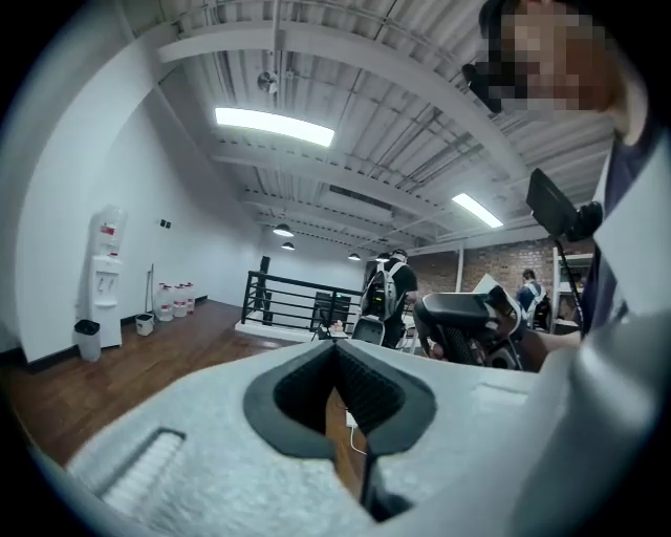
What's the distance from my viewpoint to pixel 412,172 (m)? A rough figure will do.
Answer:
2.14
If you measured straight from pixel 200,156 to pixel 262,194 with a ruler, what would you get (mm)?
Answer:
2033
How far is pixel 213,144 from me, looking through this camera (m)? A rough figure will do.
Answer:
1.84
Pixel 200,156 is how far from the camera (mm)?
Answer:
1776
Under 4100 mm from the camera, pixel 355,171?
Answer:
Yes.
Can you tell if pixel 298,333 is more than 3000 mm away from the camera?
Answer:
No.
